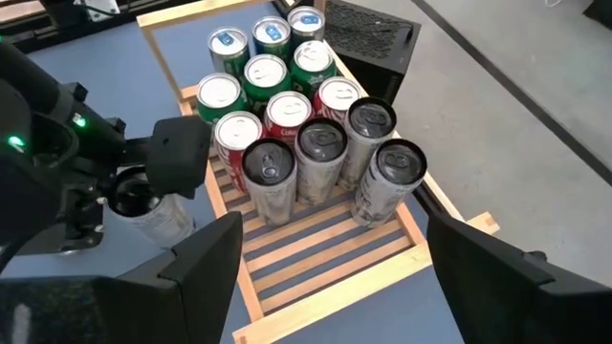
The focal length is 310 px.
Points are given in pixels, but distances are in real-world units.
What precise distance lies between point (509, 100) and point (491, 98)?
0.08 m

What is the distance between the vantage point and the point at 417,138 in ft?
4.45

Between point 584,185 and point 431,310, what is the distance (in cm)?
132.3

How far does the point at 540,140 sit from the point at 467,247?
5.347 feet

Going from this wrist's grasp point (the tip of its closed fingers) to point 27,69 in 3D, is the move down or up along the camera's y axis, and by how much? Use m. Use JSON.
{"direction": "up", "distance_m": 0.082}

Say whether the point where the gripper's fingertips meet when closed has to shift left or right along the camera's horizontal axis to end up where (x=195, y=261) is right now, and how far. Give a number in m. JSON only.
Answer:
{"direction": "left", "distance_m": 0.036}

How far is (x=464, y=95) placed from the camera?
58.15 inches

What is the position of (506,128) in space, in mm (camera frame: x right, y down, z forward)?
(890, -209, 1395)

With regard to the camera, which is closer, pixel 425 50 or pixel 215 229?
pixel 215 229

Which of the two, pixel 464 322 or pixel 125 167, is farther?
pixel 125 167

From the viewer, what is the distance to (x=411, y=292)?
0.40 meters

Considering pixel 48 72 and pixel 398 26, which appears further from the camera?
pixel 398 26

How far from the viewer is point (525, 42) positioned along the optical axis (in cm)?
165.1

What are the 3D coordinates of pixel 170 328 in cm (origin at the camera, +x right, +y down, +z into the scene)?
(-2.7, 3.0, 6.0)

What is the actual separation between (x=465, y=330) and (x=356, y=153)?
0.28 metres

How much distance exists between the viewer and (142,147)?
0.26 m

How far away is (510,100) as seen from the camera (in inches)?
57.82

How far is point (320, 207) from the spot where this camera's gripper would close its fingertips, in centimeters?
34.1

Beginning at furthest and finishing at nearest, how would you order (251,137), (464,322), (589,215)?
(589,215) > (251,137) > (464,322)

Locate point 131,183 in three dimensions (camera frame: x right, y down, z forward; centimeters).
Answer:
(-16.9, 0.9, 29.1)

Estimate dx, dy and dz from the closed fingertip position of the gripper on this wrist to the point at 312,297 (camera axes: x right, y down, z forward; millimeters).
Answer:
(-9, 79, 137)

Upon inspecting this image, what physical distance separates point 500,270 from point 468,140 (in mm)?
1450

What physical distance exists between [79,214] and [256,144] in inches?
6.29

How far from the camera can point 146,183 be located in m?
0.30

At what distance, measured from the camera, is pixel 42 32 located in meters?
0.56

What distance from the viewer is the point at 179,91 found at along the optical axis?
0.49 m

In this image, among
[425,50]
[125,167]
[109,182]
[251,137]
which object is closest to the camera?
[109,182]
